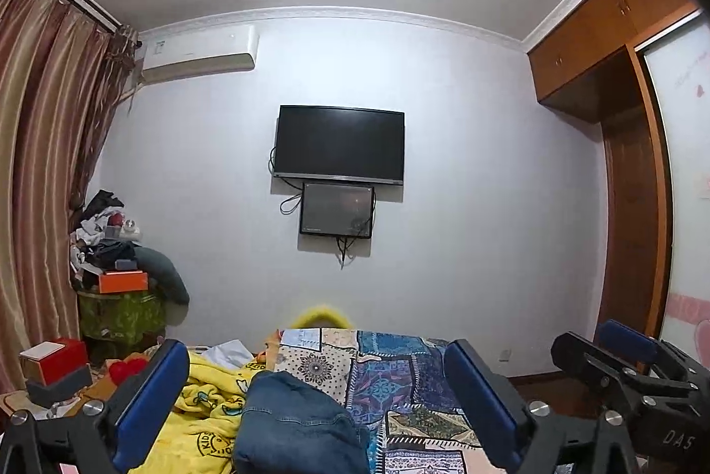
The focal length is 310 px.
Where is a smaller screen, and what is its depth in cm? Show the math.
Position in the image: (337, 209)
Edge pixels: (301, 207), (372, 212)
Size in pixels = sqrt((372 - 301)^2 + (212 - 207)^2) = 71 px
Physical size ≈ 39.9 cm
Distance from the camera = focal length * physical size / size in pixels = 310 * 39.9 / 71 = 174.2 cm
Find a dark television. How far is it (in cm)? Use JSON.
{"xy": [339, 145], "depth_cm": 169.8}
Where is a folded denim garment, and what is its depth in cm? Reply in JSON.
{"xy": [301, 434], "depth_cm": 51.3}
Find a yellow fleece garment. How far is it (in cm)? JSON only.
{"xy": [195, 434], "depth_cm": 54.3}
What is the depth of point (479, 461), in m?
0.463
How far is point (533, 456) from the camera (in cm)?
5.5
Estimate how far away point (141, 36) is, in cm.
172.5
